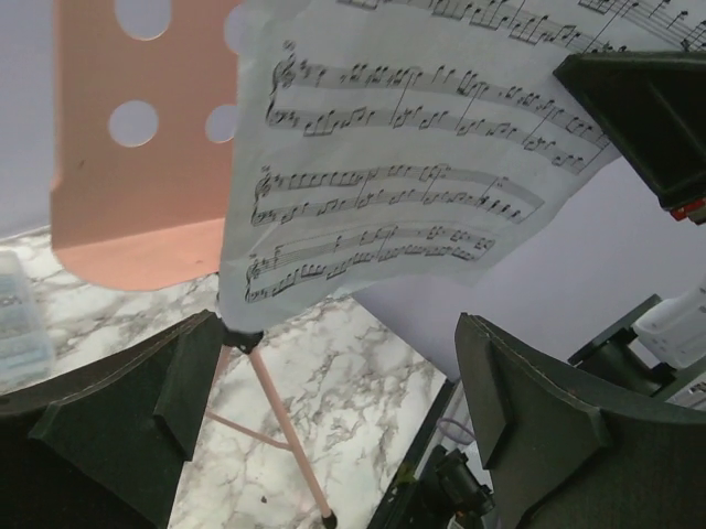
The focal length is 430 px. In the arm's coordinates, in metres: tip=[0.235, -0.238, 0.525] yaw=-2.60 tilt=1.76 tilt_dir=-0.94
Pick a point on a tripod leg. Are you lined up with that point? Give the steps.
Tripod leg: pixel (260, 369)
Spot straight below the gripper: below the picture
Offset right in the picture ~ 0.032 m
Offset up in the picture ~ 0.213 m
Picture right, in the arm's axes = (cos(yaw), sin(yaw)) = (cos(-2.60), sin(-2.60)) = (-0.857, -0.516)
Picture up, in the arm's axes = (-sin(yaw), cos(yaw)) = (0.516, -0.857)
Move = offset right * picture right + offset up * picture up = 0.032 * (-0.857, -0.516) + 0.213 * (0.516, -0.857) = (0.082, -0.199) m
New position = tip + move = (0.235, -0.238) + (0.082, -0.199) = (0.317, -0.437) m
Distance to move = sqrt(0.082**2 + (-0.199)**2) = 0.215 m
Lined up (within 0.02 m)? 0.215 >= 0.02, so no
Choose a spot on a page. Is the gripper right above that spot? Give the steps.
Page: pixel (413, 140)
Spot straight below the gripper: below the picture
Offset right in the picture ~ 0.017 m
Offset up in the picture ~ 0.092 m
Picture right, in the arm's axes = (cos(yaw), sin(yaw)) = (cos(-2.60), sin(-2.60)) = (-0.857, -0.516)
Picture up, in the arm's axes = (-sin(yaw), cos(yaw)) = (0.516, -0.857)
Move = offset right * picture right + offset up * picture up = 0.017 * (-0.857, -0.516) + 0.092 * (0.516, -0.857) = (0.033, -0.088) m
New position = tip + move = (0.235, -0.238) + (0.033, -0.088) = (0.268, -0.326) m
Distance to move = sqrt(0.033**2 + (-0.088)**2) = 0.094 m
Lined up (within 0.02 m)? 0.094 >= 0.02, so no
